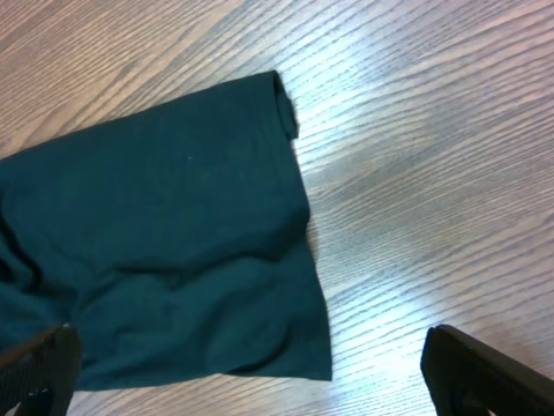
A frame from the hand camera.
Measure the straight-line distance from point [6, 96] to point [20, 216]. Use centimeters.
about 13.5 centimeters
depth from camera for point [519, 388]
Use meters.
about 0.066 meters
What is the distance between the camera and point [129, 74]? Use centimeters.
about 36.5 centimeters
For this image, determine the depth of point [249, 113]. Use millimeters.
about 345 millimeters
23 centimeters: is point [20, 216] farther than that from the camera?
yes
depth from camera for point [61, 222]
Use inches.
about 15.8 inches
